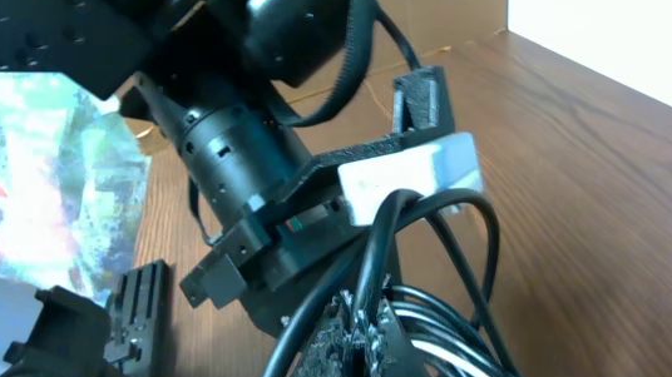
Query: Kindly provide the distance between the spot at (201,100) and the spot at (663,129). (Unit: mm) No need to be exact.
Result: 604 mm.
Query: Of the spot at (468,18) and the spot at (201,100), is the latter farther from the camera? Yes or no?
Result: No.
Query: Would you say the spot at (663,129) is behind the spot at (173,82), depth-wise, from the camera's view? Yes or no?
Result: Yes.
